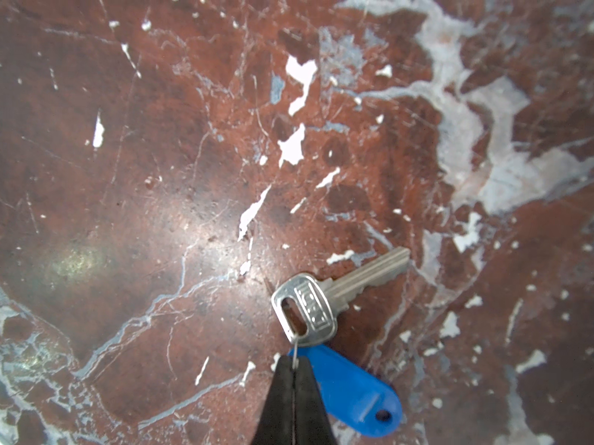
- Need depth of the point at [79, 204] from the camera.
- 11.0 cm
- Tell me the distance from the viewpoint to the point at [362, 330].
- 9.6 cm
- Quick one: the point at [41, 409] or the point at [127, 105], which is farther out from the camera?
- the point at [41, 409]
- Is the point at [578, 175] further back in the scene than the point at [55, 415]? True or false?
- false
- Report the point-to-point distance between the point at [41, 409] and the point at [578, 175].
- 25.6 cm
